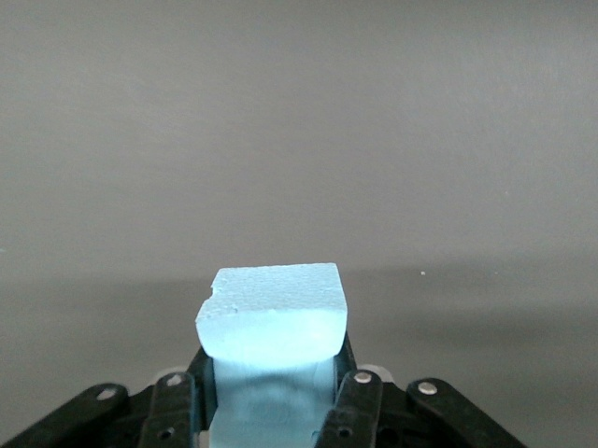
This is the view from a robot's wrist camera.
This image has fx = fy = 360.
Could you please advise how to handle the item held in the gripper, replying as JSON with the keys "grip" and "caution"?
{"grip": "gentle and even from both sides", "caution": "avoid squeezing hard, as it could dent or crumble"}
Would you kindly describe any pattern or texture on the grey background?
The grey background is mostly plain and smooth, with a few tiny light specks and soft, darker shading lower down.
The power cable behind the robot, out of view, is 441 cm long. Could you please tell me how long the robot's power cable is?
441 cm
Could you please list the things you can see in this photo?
A pale foam-like block is held between black gripper fingers with metal screws, in front of a plain grey surface.
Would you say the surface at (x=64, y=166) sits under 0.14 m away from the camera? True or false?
False.
